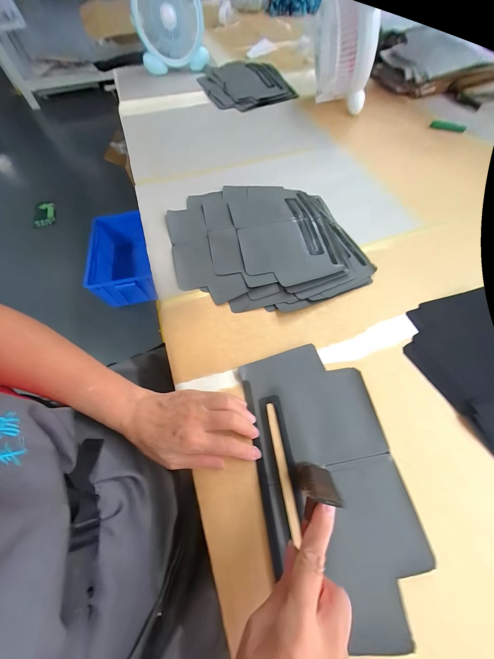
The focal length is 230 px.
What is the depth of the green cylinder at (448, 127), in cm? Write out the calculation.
Edges: (430, 123), (466, 129)
True size ~ 9.6 cm
Size in the image = sqrt((466 - 430)**2 + (129 - 123)**2) = 36 px
Depth = focal length * true size / size in the image = 230 * 9.6 / 36 = 61.3 cm
